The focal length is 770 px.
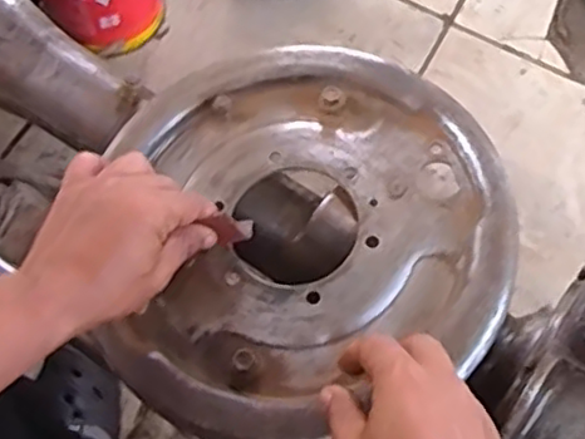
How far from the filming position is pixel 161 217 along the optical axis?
18.27 inches

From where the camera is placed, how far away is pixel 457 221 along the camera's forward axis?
535mm

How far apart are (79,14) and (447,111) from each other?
1.769 ft

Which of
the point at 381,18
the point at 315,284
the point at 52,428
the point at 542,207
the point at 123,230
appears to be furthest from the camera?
the point at 381,18

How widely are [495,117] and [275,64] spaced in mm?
472

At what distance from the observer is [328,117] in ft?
1.93

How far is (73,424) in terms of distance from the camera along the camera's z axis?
74.6 centimetres

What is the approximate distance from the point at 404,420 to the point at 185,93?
31.7 centimetres

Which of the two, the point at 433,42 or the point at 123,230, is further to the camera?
the point at 433,42

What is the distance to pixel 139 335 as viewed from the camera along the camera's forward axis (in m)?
0.51

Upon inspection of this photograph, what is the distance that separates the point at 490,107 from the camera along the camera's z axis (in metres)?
0.98

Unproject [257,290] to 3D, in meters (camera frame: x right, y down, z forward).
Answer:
(-0.023, 0.048, 0.527)

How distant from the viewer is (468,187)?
54.3 centimetres

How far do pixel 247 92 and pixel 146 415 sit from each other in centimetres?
40.8

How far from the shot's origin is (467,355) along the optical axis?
48.8 centimetres

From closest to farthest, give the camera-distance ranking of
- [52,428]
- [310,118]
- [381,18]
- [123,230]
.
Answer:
[123,230], [310,118], [52,428], [381,18]

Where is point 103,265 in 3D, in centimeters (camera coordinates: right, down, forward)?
(-11.0, 2.6, 44.8)

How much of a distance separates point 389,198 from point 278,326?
122mm

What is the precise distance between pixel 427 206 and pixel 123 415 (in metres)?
0.45

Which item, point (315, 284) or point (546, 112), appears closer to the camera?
point (315, 284)

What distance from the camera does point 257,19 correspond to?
1023 millimetres

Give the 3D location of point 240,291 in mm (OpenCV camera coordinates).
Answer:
(-36, 49, 528)
